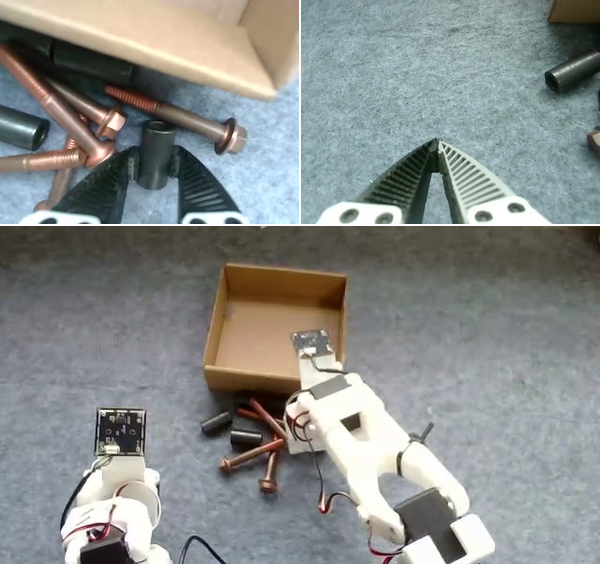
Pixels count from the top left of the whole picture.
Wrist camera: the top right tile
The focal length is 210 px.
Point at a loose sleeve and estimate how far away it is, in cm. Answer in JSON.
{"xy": [574, 70], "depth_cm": 14.5}
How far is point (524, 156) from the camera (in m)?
0.151
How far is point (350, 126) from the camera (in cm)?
18.8
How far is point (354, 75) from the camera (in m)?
0.202
